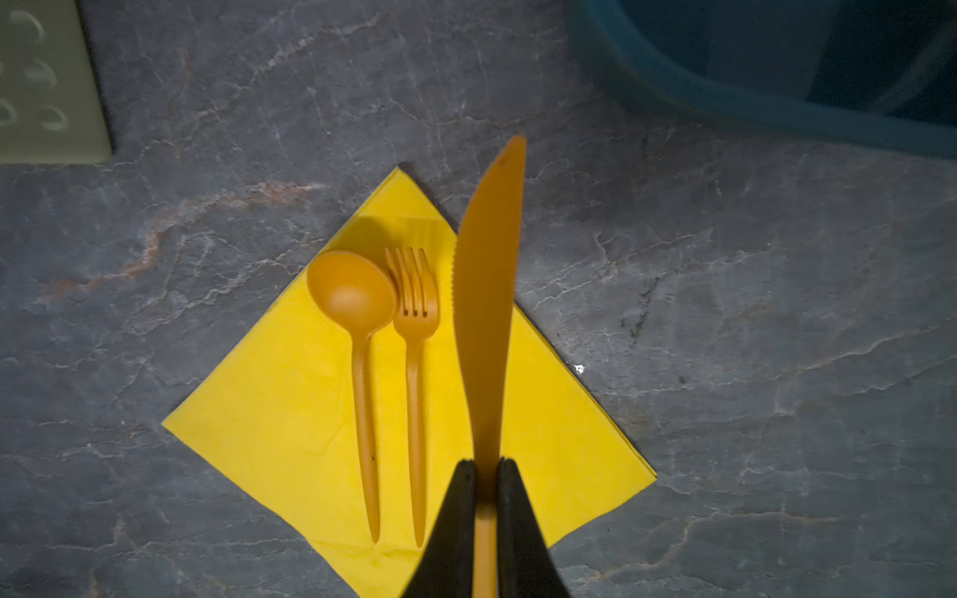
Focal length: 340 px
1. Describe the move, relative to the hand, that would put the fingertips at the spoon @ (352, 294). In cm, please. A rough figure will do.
6 cm to the left, 2 cm up and 8 cm forward, gripper frame.
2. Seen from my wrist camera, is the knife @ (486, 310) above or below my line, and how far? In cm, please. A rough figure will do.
Nudge it 5 cm up.
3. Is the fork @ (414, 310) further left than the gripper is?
yes
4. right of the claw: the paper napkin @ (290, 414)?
no
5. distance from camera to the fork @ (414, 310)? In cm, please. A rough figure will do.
Estimated at 16 cm.
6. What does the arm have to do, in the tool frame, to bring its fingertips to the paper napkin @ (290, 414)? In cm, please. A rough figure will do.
Measured from the fingertips in the tool frame, the paper napkin @ (290, 414) lies 11 cm to the left, 6 cm down and 8 cm forward.
